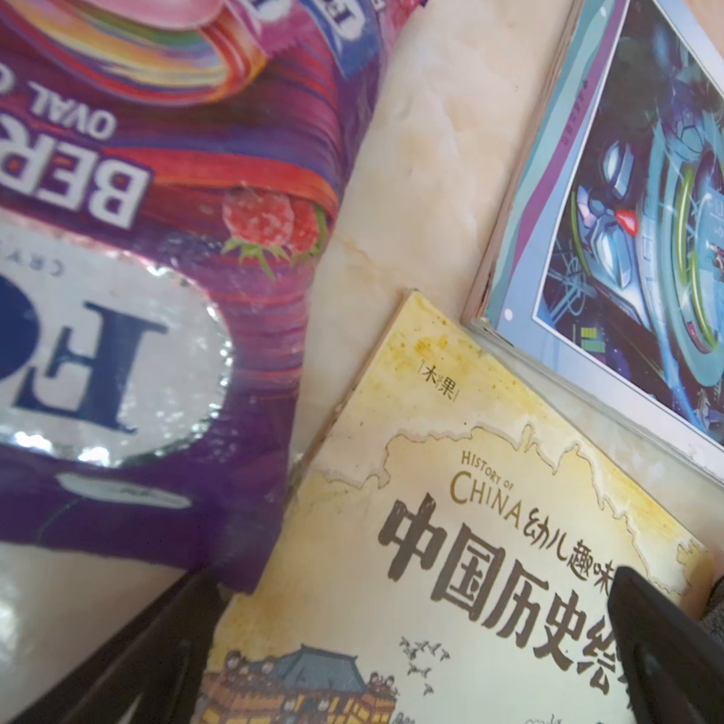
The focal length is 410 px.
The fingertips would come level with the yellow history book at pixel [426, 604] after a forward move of 0.6in.
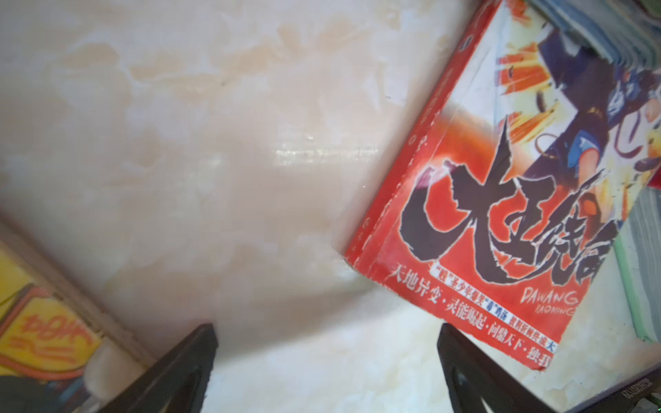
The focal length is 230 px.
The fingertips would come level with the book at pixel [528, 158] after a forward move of 2.0in.
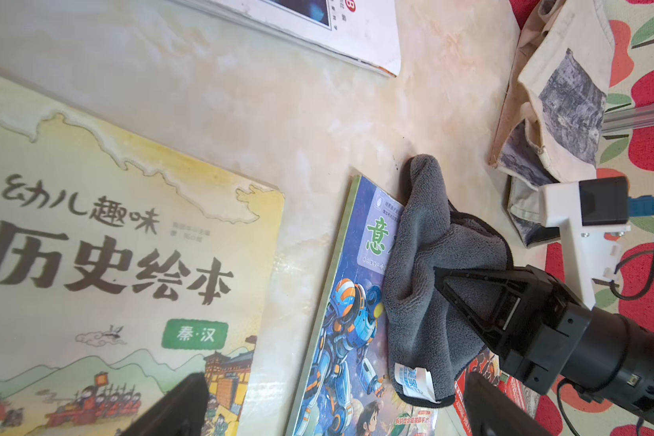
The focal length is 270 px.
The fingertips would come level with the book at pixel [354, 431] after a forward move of 2.8in.
